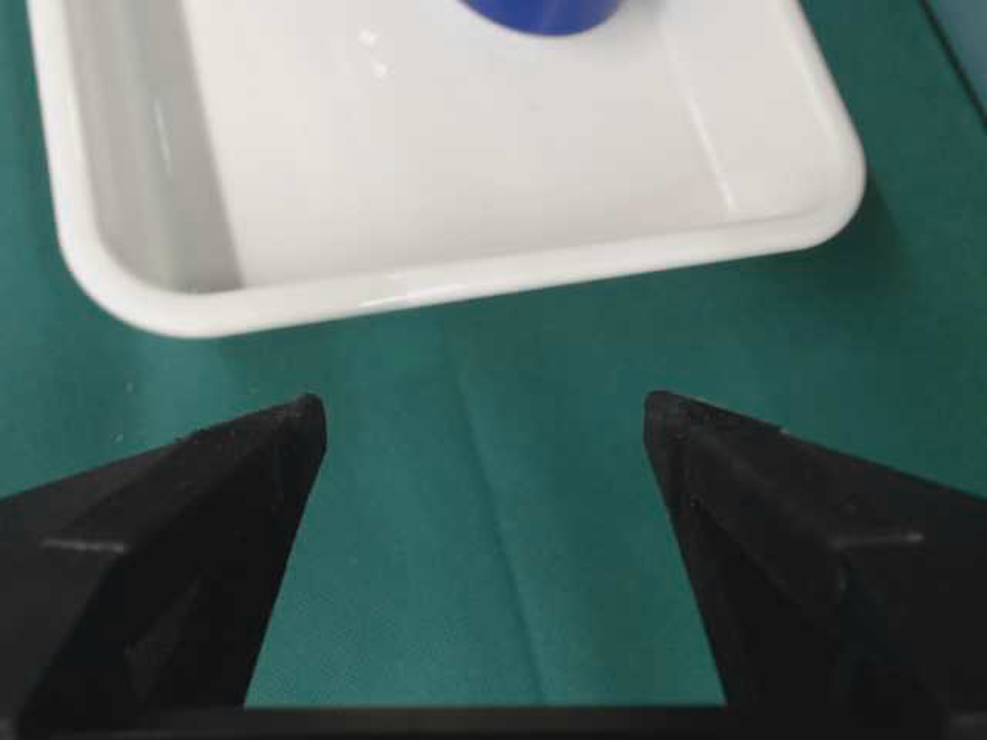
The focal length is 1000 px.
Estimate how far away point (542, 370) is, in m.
0.30
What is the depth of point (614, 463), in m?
0.29
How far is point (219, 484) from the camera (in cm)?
11.0
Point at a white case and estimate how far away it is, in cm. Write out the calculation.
Pixel: (461, 293)
Edges: (50, 168), (865, 168)
Apparent span = 865 - 50 = 815 px
Real span ~ 22.4 cm
Depth = focal length * real span / apparent span = 1000 * 22.4 / 815 = 27.5 cm
